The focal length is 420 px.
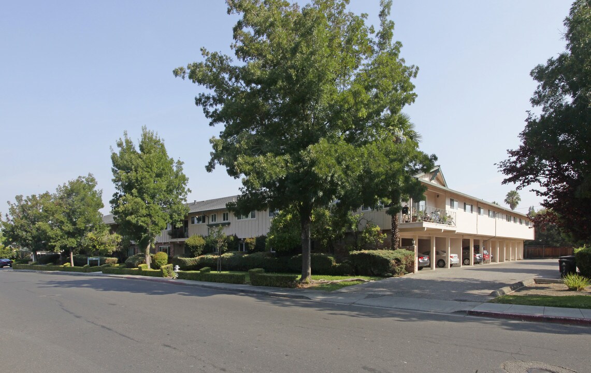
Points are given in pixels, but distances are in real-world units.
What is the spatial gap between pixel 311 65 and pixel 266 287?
10.0 metres

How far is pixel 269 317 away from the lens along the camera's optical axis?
10.9m

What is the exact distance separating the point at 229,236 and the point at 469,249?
66.2 ft

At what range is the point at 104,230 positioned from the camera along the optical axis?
44688 millimetres

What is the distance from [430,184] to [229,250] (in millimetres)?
17224

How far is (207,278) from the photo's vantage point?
23.8 metres

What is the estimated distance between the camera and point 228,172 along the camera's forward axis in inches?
690

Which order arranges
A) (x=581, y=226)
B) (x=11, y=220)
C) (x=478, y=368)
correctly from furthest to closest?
(x=11, y=220), (x=581, y=226), (x=478, y=368)

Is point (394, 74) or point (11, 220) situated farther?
point (11, 220)

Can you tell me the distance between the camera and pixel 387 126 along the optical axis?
18.4m

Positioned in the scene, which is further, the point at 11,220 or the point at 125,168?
the point at 11,220

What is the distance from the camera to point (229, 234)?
36.1 meters

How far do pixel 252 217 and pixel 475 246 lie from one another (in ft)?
69.5

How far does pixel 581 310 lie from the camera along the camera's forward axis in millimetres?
11203

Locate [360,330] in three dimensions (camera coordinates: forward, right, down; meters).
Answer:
(9.04, 1.39, 3.09)

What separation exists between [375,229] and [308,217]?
7.42 meters

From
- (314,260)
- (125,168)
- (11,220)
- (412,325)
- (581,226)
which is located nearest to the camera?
(412,325)

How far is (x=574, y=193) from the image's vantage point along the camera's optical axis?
15.0m

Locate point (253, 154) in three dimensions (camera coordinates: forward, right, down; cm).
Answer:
(1639, -163, -124)

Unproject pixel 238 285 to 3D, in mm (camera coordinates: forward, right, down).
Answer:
(20422, -2760, 4805)

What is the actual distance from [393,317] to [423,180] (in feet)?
50.2

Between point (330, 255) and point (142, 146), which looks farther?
point (142, 146)

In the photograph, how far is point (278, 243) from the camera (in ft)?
86.9
